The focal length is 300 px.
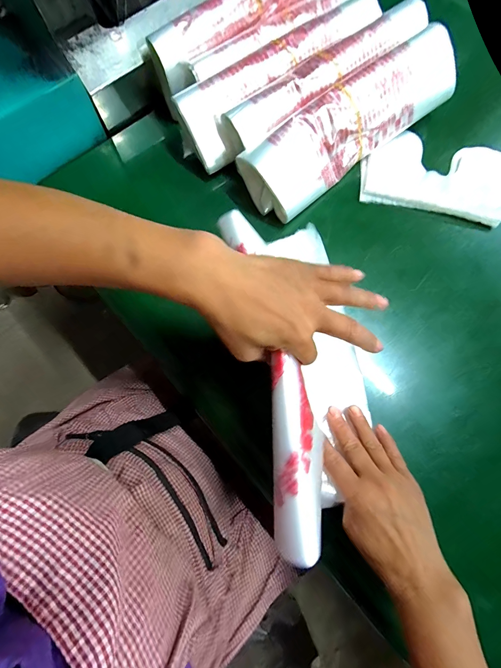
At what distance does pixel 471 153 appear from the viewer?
0.420 metres

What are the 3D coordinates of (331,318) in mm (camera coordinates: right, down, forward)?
(63, -12, 233)

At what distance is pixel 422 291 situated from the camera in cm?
37.7

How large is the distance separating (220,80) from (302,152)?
0.439ft

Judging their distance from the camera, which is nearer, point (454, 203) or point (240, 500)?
point (454, 203)

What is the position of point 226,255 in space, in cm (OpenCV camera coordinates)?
(-1.7, -5.4, 20.9)

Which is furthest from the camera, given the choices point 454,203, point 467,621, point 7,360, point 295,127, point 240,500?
point 7,360

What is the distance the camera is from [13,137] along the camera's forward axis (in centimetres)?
35.9

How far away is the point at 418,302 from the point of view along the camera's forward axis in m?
0.375

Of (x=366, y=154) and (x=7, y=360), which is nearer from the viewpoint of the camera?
(x=366, y=154)

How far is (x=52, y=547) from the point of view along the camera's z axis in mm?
186

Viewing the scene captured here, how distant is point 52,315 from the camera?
1040 millimetres

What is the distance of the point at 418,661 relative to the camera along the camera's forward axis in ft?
0.728

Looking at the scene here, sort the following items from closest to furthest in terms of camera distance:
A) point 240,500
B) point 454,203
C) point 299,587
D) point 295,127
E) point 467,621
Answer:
1. point 467,621
2. point 295,127
3. point 454,203
4. point 240,500
5. point 299,587

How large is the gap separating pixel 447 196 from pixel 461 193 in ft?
0.062

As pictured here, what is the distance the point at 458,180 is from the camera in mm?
408

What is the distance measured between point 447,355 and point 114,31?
0.558m

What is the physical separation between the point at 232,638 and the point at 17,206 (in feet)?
1.699

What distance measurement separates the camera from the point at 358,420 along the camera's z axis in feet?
1.063

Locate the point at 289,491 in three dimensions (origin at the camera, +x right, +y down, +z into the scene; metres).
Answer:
(0.030, 0.124, 0.235)

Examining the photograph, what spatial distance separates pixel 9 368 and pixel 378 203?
47.41 inches

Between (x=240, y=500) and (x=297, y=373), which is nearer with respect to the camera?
(x=297, y=373)

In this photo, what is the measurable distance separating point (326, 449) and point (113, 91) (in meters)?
0.509
